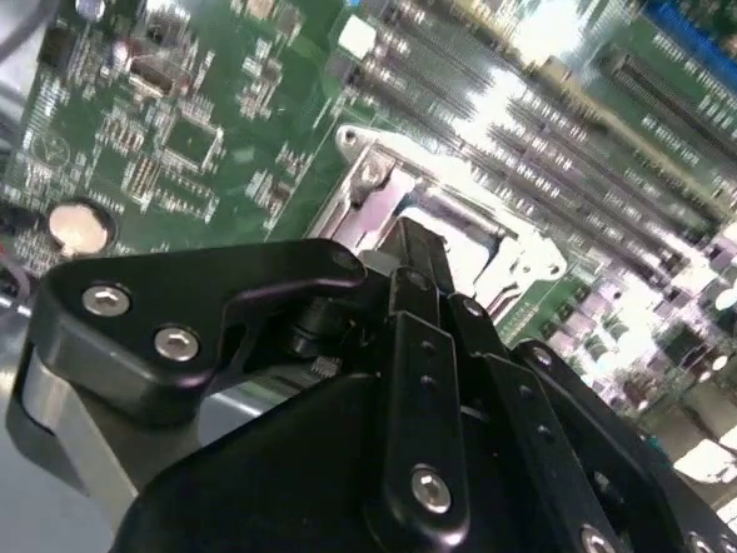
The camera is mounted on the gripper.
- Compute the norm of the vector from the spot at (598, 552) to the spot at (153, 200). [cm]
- 17 cm
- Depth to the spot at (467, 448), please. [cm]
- 8 cm
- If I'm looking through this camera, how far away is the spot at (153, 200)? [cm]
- 18 cm
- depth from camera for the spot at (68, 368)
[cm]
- 7 cm
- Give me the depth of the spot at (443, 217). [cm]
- 18 cm
